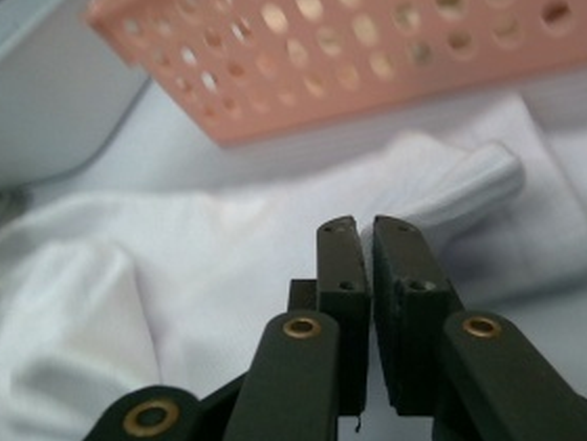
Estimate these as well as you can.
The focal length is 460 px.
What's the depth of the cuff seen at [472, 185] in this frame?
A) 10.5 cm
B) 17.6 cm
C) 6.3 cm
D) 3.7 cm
A)
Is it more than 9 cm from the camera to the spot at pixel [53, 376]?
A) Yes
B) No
A)
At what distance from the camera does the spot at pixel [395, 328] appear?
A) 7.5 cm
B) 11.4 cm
A)
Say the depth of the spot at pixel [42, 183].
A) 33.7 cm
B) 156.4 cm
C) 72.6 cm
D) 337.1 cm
A)
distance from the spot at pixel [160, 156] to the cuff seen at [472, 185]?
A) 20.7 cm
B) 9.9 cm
A)
